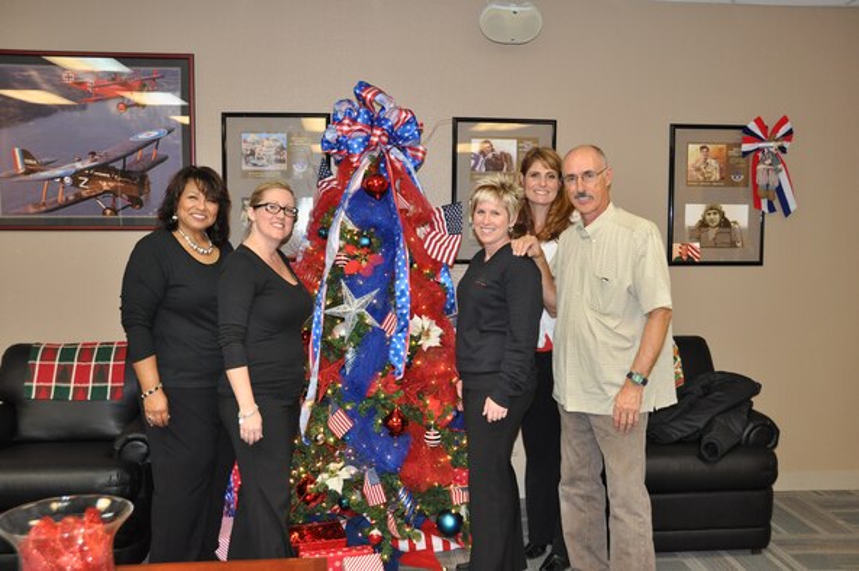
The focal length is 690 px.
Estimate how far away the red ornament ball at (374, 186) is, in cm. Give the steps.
Edge pixels: (367, 177), (384, 194)
True span ≈ 10.3 cm
Apparent span = √((384 − 367)² + (194 − 177)²) = 24 px
Distance from the camera = focal length × true span / apparent span = 690 × 10.3 / 24 = 296.1 cm
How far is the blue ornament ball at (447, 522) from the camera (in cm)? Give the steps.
Edge pixels: (449, 510), (449, 538)
True span ≈ 11.5 cm
Apparent span = 538 − 510 = 28 px
Distance from the camera = focal length × true span / apparent span = 690 × 11.5 / 28 = 283.4 cm
